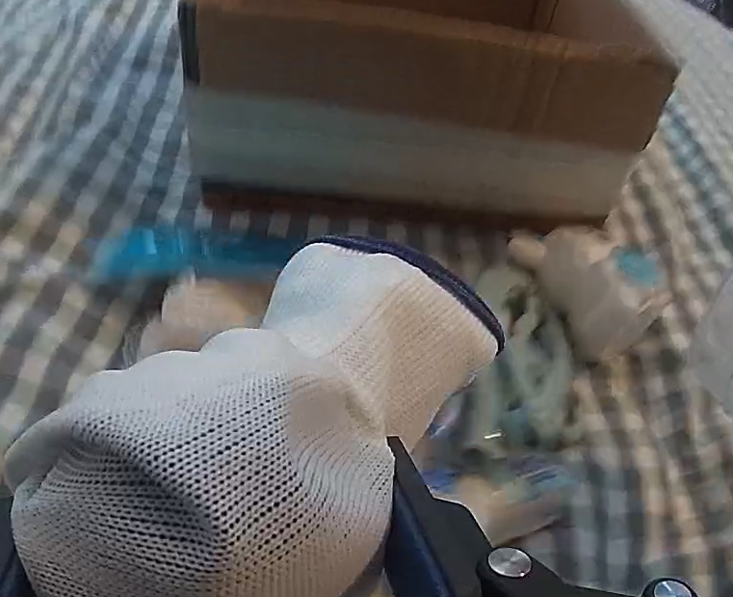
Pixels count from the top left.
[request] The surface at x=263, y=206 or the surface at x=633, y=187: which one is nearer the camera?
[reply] the surface at x=263, y=206
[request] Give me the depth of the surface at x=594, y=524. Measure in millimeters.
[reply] approximately 185 mm
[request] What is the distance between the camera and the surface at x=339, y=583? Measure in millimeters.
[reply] approximately 82 mm
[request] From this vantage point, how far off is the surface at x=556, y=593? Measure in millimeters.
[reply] approximately 74 mm
